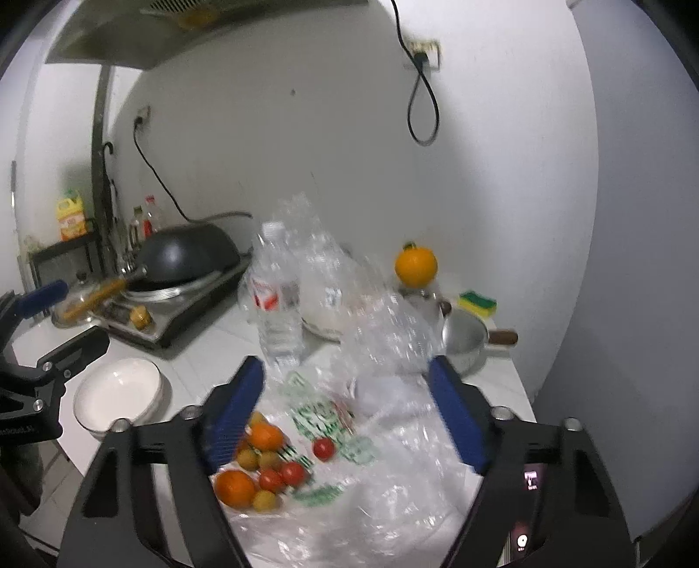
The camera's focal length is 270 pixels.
Q1. How far away from the viewer does the point at <387, 507> sit (centimetres)? Return JSON.
A1. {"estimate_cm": 19.5}

Q2. How far away from the viewer does the red label at <270, 299> sit (centimetres)? Return JSON.
A2. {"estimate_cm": 36.3}

Q3. How far away from the viewer does the point at <506, 208> sit (centimetres)? Return JSON.
A3. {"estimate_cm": 55.7}

